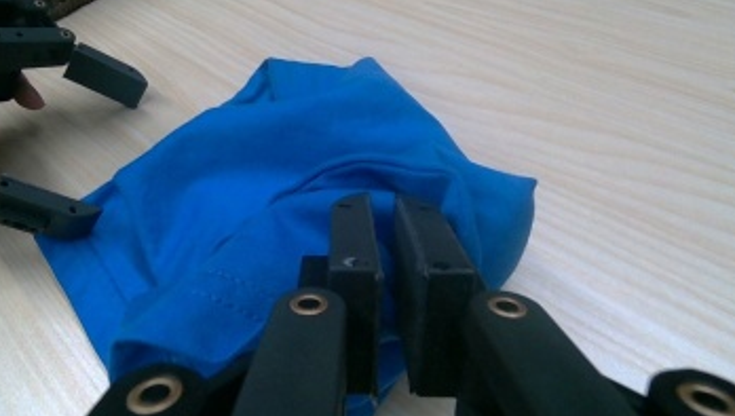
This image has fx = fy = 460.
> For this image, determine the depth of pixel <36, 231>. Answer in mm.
Somewhere near 190 mm.
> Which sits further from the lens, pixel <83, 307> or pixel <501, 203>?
Pixel <83, 307> is deeper.
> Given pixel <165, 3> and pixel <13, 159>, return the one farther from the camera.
Pixel <165, 3> sits farther back.
